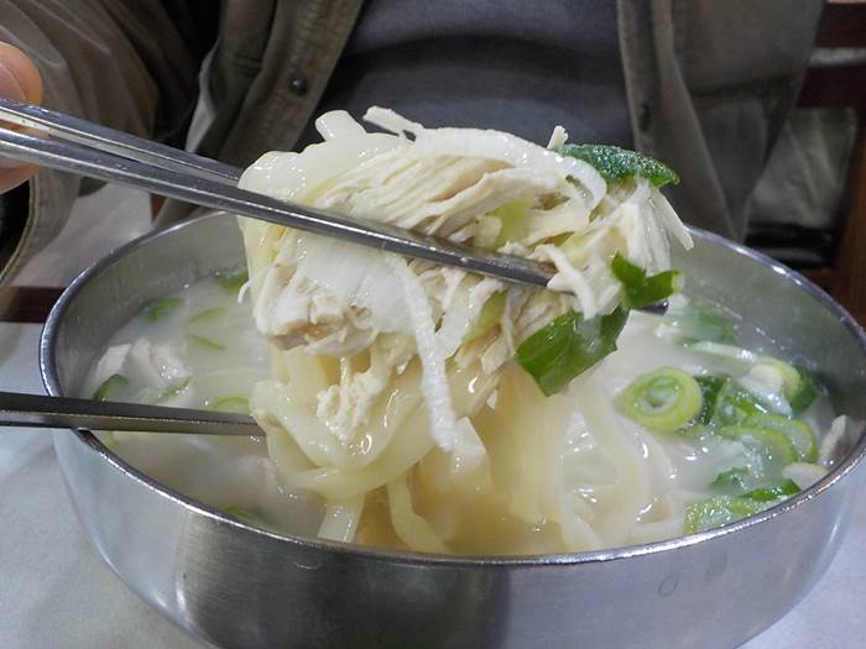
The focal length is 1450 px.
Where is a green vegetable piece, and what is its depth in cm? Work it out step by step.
Position in the image: (621, 163)
Edges: (557, 147), (678, 178)
Size in pixels = sqrt((678 - 557)**2 + (178 - 147)**2) = 125 px
Physical size ~ 2.6 cm
Distance from the camera = focal length * physical size / size in pixels = 1450 * 2.6 / 125 = 30.2 cm
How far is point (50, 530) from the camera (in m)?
0.35
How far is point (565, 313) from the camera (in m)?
0.29
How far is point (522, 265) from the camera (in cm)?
28.6
